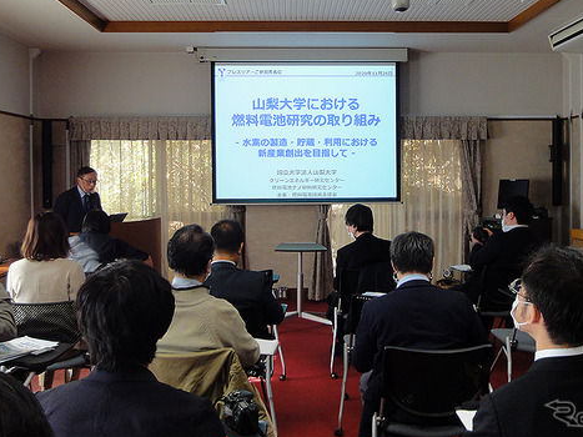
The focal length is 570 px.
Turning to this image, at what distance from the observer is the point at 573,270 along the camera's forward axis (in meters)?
1.36

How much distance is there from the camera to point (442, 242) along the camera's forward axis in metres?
6.52

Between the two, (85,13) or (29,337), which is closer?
(29,337)

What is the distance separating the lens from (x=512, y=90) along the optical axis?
6439 millimetres

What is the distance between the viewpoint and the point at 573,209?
6337 millimetres

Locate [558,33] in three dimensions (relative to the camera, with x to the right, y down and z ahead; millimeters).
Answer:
(2207, -1531, 4624)

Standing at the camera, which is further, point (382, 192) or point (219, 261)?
point (382, 192)

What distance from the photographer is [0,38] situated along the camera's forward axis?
564 cm

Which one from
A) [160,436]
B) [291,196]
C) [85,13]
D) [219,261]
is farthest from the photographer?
[291,196]

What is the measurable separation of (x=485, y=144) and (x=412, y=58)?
129 centimetres

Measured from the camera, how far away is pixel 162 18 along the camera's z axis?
5359mm

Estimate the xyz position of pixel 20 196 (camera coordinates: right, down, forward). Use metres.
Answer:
(-2.89, -0.23, 6.16)

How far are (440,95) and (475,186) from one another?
1116 mm

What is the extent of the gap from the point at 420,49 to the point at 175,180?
3.12m

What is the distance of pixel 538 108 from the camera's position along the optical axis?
6.44 meters

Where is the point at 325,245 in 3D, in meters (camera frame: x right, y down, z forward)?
(0.38, 0.30, 6.38)

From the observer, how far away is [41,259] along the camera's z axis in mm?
3162

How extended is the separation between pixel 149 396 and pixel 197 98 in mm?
5586

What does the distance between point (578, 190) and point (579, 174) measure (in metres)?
0.19

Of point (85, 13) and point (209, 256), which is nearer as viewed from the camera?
point (209, 256)

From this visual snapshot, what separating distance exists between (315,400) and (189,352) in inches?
73.9

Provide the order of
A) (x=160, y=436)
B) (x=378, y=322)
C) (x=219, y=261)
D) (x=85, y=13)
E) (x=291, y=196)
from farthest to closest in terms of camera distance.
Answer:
(x=291, y=196), (x=85, y=13), (x=219, y=261), (x=378, y=322), (x=160, y=436)

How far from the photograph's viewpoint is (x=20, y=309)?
9.19 feet
